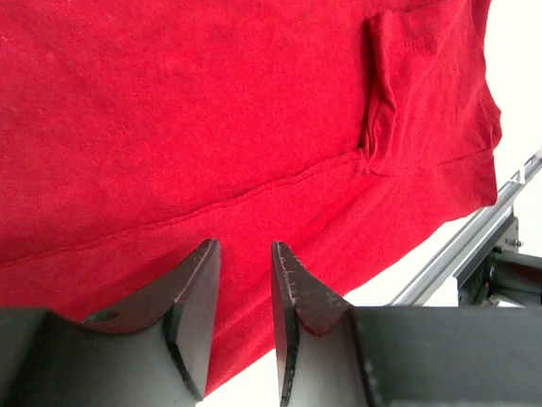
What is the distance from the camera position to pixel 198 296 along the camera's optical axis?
10.1 cm

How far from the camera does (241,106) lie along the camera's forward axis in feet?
0.622

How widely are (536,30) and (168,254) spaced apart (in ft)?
1.848

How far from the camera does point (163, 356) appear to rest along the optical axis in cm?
6.7

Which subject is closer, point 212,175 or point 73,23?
point 73,23

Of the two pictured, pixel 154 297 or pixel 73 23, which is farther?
pixel 73 23

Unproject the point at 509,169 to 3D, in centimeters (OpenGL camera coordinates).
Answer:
(30.7, 4.4, -48.4)

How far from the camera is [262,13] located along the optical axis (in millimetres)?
194

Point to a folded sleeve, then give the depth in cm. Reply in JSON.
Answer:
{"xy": [406, 91], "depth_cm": 27.1}

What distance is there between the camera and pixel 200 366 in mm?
108

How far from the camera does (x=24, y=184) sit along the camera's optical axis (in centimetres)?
12.9

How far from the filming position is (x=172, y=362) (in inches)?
2.91

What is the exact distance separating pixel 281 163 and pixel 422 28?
16.2 cm

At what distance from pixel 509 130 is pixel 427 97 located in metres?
0.229

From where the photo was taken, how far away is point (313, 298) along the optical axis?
0.287 ft

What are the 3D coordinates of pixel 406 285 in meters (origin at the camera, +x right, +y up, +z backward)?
(0.122, -0.075, -0.338)

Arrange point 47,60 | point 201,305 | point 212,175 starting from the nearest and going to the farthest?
point 201,305 < point 47,60 < point 212,175

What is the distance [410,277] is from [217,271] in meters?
0.247
